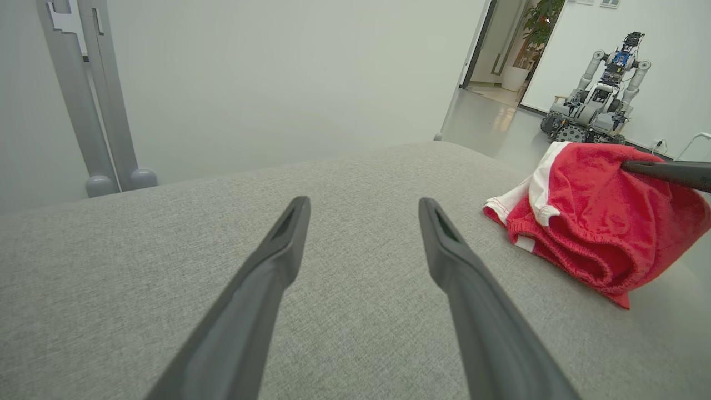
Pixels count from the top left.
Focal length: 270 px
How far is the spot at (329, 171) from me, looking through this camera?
The spot at (329, 171) sits about 36.2 centimeters away.
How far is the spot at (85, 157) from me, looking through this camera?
That's 44.1 centimeters.
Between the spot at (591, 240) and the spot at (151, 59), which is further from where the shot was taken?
The spot at (151, 59), by depth.
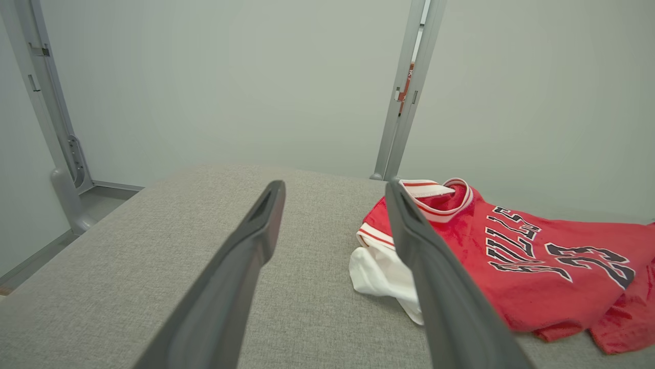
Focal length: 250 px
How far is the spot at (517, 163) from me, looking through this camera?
The spot at (517, 163) sits about 74.6 centimeters away.
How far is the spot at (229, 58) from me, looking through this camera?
That's 66.5 centimeters.
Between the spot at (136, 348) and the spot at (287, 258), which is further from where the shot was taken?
The spot at (287, 258), by depth.
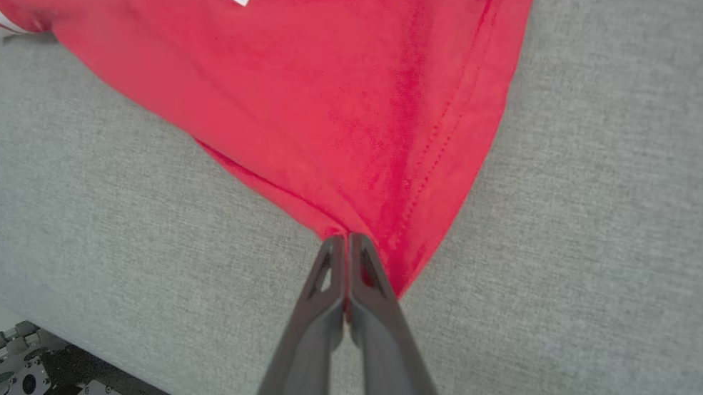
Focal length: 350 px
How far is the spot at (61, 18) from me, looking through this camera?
The spot at (61, 18) sits about 20.2 centimeters away.
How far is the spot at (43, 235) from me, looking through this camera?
That's 20.3 centimeters.
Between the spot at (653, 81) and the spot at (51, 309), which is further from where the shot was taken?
The spot at (51, 309), by depth.
